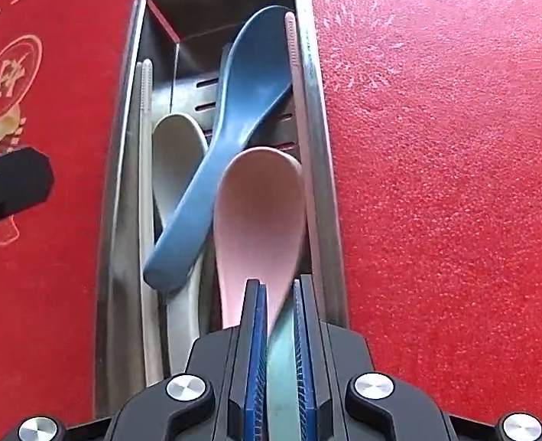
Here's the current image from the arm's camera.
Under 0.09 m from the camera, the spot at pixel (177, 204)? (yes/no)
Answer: No.
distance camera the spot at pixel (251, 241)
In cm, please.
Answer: 18.1 cm.
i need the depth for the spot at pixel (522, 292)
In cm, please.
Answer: 16.4 cm.
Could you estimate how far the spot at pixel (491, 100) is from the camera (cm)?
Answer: 19.2 cm.
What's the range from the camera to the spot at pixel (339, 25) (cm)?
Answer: 23.2 cm.
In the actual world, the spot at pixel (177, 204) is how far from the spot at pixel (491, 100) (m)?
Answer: 0.147 m.
